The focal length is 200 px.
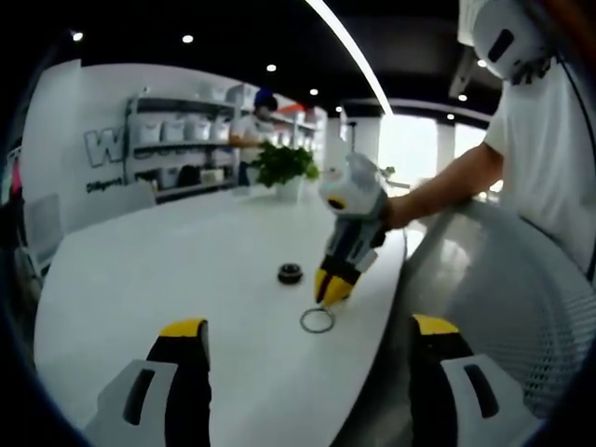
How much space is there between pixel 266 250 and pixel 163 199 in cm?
241.3

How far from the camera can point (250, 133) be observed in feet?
4.99

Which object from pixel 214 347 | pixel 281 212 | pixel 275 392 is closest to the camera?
pixel 275 392

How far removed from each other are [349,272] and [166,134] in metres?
2.23

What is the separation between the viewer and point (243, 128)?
150.9 centimetres

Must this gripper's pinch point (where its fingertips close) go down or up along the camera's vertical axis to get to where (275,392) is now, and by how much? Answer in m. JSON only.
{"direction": "down", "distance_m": 0.100}

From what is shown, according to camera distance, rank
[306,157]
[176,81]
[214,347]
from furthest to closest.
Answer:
1. [176,81]
2. [306,157]
3. [214,347]

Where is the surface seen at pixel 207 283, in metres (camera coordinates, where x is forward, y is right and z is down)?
(0.307, -0.169, 0.094)

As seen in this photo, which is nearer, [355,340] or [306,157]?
[355,340]

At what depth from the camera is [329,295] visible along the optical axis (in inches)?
9.56

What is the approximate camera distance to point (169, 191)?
180.9 centimetres

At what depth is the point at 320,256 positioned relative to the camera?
42.9 centimetres

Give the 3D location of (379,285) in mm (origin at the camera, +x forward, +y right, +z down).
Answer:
(323, 132, 99)

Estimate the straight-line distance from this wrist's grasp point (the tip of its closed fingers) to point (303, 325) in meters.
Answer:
0.14

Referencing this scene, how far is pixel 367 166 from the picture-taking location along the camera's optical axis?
0.688 ft

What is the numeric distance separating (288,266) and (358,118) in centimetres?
568.5

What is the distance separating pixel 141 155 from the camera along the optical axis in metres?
1.70

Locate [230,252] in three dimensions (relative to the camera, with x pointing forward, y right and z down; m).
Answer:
(0.425, -0.167, 0.053)

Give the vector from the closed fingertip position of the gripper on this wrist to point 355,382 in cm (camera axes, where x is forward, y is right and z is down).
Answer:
(3.9, 4.9, 9.9)

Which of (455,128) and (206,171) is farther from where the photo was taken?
(455,128)

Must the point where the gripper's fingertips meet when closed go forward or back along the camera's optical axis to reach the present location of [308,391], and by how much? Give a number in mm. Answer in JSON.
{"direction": "forward", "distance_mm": 31}

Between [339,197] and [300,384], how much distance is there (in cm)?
21.2

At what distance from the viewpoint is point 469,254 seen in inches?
8.15

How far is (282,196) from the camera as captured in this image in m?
1.02

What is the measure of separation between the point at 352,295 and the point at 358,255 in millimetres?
97

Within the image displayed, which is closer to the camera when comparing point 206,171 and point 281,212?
point 281,212

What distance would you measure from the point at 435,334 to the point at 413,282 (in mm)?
306
